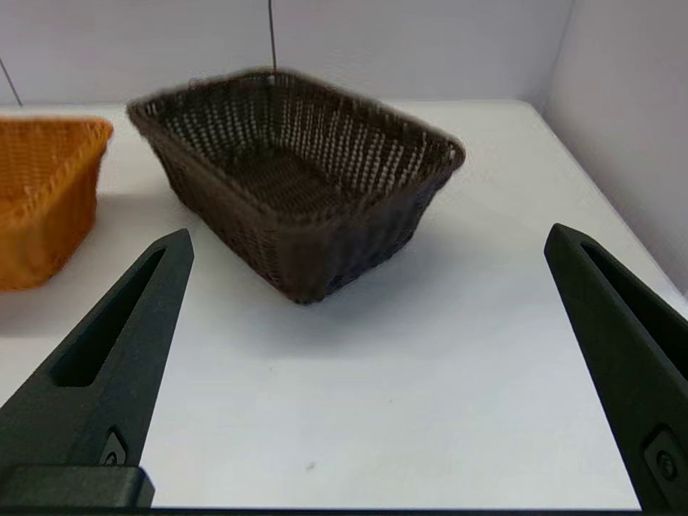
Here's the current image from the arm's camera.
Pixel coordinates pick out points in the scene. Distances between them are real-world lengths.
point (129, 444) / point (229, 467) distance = 22.1 cm
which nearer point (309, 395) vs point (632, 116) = point (309, 395)
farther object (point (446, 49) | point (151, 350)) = point (446, 49)
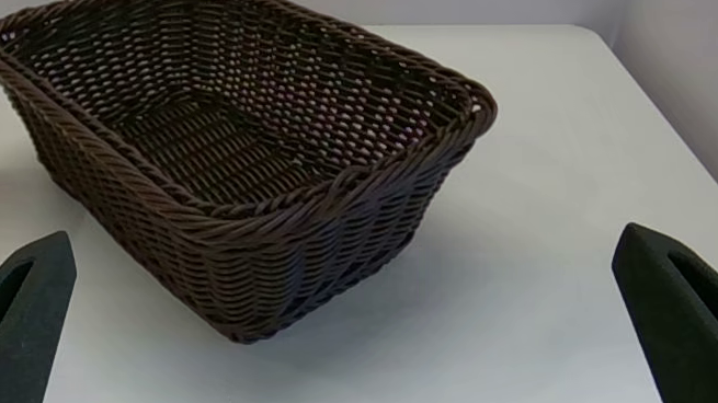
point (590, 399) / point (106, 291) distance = 27.2 cm
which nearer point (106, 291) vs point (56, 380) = point (56, 380)
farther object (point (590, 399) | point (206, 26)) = point (206, 26)
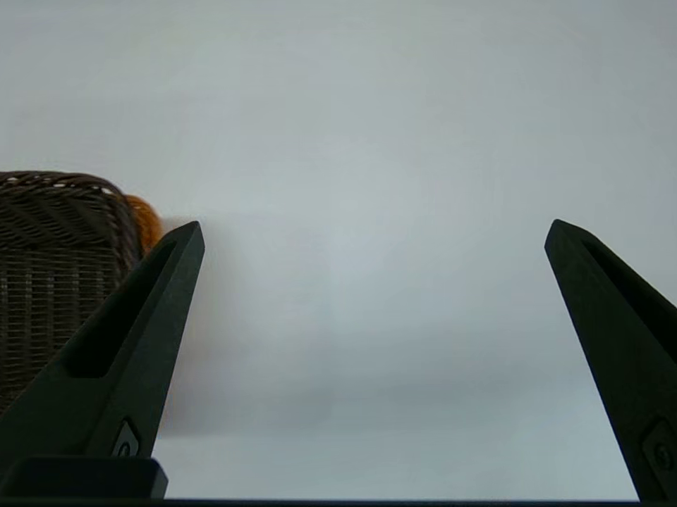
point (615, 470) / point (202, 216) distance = 50.6 cm
